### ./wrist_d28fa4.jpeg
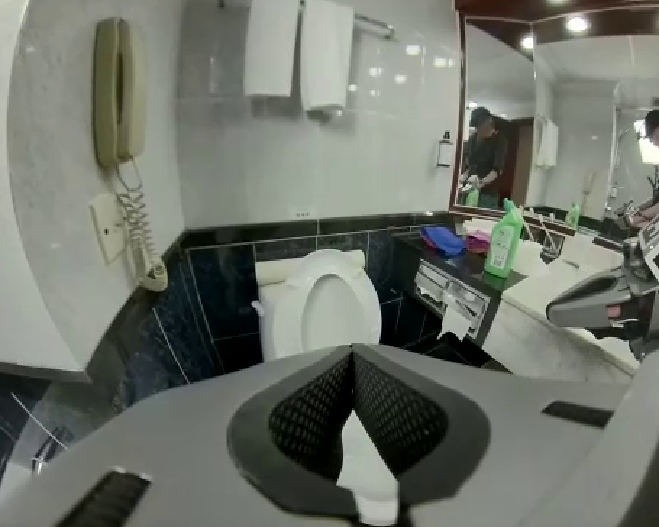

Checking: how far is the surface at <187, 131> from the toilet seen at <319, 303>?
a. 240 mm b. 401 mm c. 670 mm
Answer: c.
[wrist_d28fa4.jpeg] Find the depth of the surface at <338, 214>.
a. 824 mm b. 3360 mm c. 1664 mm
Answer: a.
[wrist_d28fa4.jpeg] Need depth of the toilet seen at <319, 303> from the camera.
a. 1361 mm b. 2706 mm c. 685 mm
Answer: c.
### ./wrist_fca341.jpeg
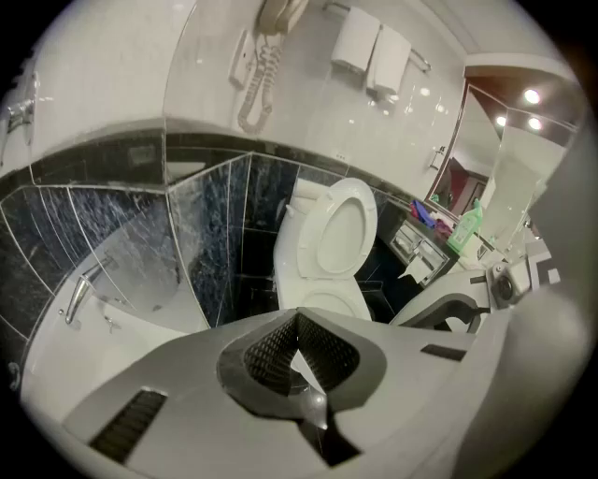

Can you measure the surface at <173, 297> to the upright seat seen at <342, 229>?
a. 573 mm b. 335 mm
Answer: a.
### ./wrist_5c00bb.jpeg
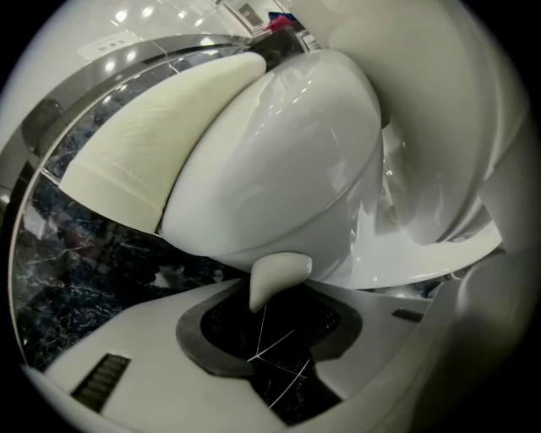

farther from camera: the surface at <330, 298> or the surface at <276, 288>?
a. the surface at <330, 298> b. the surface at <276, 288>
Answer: b.
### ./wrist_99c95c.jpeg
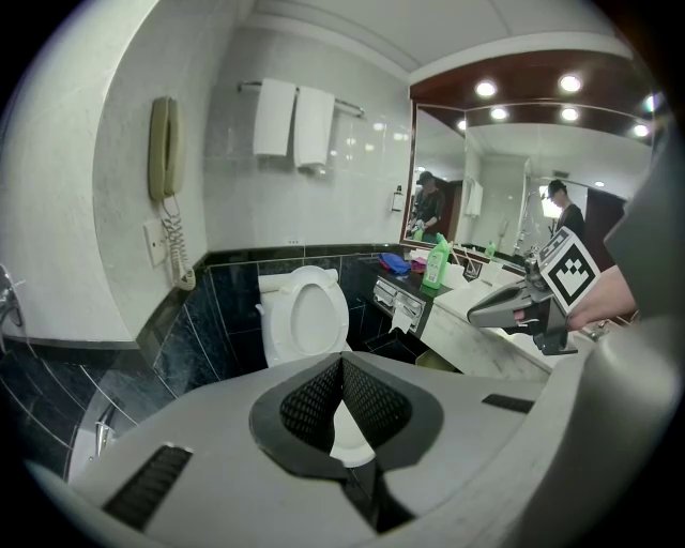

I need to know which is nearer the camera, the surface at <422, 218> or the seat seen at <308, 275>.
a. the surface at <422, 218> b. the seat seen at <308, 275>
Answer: b.
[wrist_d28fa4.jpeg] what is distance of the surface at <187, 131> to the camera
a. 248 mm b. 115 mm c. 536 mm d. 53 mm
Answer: c.
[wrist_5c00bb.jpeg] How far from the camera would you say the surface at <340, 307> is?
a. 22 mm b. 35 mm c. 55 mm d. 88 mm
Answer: c.
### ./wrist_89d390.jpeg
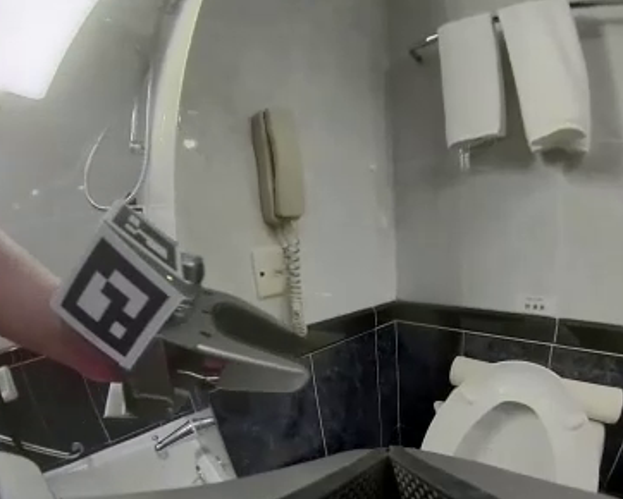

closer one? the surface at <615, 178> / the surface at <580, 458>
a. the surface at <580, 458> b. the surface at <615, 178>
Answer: a.
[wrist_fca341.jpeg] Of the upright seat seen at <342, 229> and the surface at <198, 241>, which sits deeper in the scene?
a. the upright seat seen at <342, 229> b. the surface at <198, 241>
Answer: a.
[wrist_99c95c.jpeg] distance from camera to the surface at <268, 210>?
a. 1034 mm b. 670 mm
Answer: b.
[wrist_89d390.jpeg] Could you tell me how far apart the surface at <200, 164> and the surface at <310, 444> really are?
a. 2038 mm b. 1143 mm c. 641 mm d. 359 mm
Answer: c.
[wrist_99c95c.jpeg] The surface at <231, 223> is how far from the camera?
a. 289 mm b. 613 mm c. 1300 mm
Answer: b.
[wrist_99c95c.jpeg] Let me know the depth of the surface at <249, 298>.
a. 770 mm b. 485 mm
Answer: a.
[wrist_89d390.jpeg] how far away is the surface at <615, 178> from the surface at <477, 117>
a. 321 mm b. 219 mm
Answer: a.
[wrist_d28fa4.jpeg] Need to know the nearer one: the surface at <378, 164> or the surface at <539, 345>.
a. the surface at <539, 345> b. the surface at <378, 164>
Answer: a.
